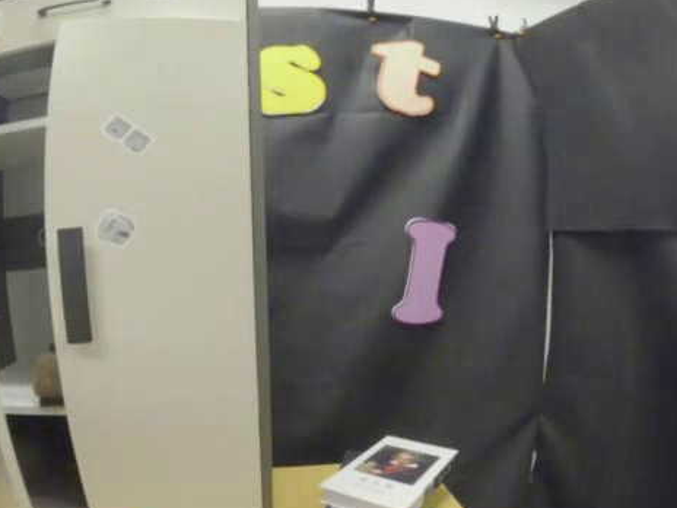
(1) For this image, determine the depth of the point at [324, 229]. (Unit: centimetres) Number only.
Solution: 116.6
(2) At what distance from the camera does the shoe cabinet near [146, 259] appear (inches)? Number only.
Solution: 20.5
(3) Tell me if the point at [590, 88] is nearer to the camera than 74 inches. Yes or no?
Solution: yes
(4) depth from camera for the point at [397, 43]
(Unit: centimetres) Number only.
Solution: 125.0
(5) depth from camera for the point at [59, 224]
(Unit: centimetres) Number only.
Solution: 45.6
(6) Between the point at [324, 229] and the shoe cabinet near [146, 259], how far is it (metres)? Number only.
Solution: 0.677
